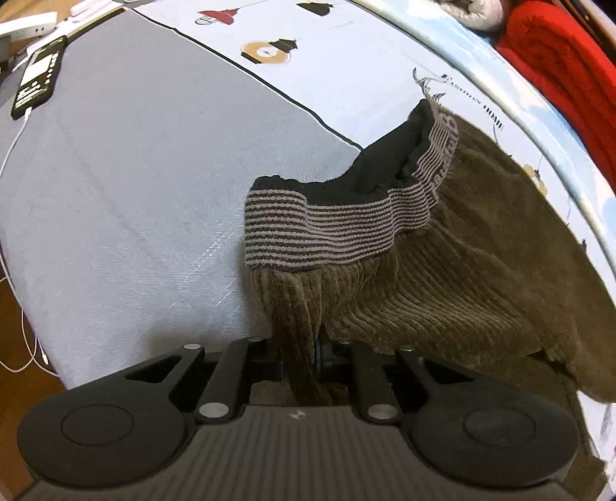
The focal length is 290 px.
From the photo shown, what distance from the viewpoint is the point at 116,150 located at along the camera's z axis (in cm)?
23.1

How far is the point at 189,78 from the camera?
26.7cm

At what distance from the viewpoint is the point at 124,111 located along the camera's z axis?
9.57 inches

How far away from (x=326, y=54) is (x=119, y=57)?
11.46 inches

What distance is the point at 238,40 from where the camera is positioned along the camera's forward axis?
0.30 m

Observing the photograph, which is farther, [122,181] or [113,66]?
[113,66]

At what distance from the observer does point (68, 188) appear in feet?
0.70

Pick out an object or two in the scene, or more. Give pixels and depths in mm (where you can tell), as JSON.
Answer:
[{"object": "bed sheet", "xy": [135, 193], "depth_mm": 224}, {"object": "phone", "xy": [37, 77]}, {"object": "white cable", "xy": [15, 143]}, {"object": "red blanket", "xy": [558, 77]}, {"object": "pants", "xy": [443, 293]}, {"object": "striped grey-and-dark waistband", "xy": [339, 227]}]

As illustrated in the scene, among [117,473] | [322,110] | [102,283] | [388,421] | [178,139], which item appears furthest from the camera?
[322,110]

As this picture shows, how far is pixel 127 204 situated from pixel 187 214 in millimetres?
62

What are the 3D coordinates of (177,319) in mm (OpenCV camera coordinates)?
(-97, 46, 202)

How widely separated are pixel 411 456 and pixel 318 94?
331mm

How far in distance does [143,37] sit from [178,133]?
231 mm

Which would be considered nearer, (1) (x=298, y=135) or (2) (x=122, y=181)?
(2) (x=122, y=181)

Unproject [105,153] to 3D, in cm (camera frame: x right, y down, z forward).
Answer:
(-20.3, -10.8, 22.8)

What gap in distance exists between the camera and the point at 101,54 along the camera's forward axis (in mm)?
260

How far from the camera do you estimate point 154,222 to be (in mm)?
220

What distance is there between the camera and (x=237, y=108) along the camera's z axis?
26.5 cm
